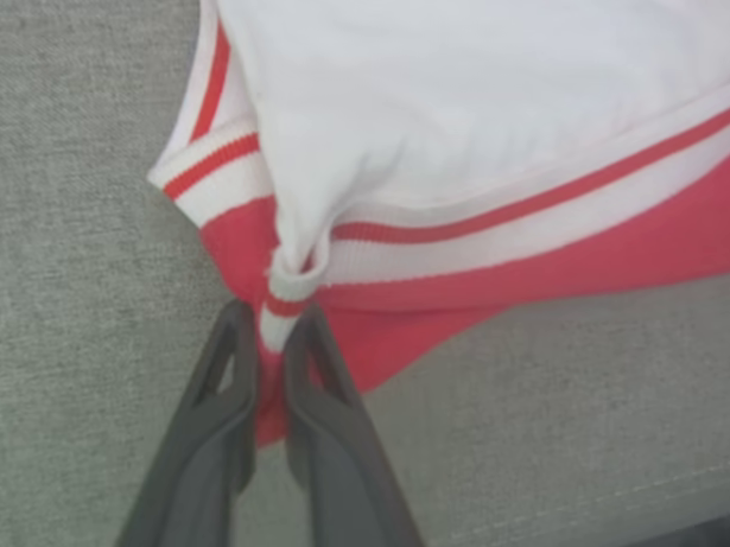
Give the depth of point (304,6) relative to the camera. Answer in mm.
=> 134 mm.
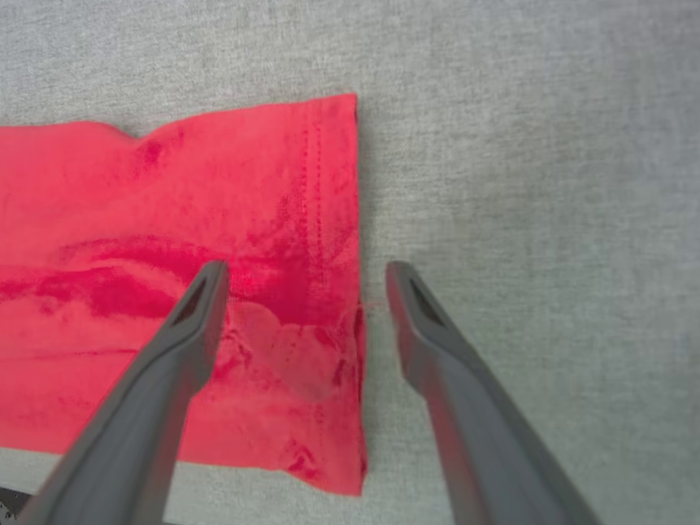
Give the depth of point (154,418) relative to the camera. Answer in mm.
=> 63 mm.
